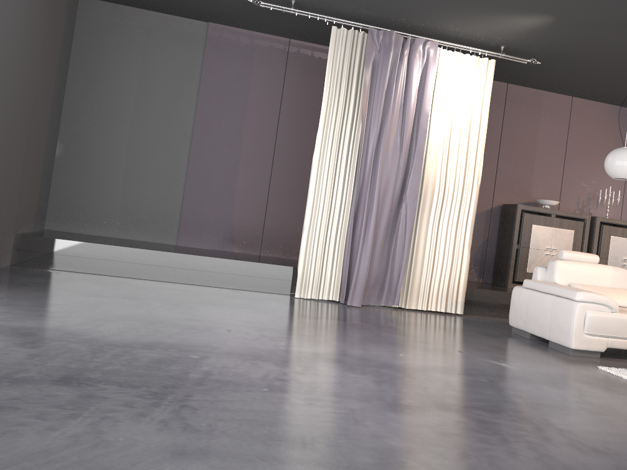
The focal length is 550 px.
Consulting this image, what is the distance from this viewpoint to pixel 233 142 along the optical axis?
662 centimetres

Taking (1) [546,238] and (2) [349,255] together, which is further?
(1) [546,238]

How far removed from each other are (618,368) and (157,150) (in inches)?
202

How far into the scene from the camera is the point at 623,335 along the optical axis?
459 centimetres

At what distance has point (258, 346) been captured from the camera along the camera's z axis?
11.1ft

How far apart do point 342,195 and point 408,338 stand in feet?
6.35

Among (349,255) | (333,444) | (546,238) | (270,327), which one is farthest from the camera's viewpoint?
(546,238)

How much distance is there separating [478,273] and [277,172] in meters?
3.00

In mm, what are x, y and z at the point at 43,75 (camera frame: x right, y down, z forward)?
(-2655, -1565, 5343)

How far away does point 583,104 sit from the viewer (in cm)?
758

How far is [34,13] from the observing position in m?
4.82

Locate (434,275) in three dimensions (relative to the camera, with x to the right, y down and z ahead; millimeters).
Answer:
(1315, 436, 6006)

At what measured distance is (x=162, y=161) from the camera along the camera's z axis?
6483 millimetres

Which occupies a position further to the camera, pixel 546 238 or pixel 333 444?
pixel 546 238

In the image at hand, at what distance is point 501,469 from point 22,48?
15.7 feet

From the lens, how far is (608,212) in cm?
774

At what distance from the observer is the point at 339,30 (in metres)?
5.65

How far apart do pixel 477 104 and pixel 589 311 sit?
257 cm

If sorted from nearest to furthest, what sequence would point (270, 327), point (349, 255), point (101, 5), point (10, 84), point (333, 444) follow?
point (333, 444)
point (270, 327)
point (10, 84)
point (349, 255)
point (101, 5)

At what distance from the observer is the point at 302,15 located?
18.2 feet

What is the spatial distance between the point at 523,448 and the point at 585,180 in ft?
20.7

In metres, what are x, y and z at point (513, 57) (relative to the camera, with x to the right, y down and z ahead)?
(2.21, -1.95, 5.98)
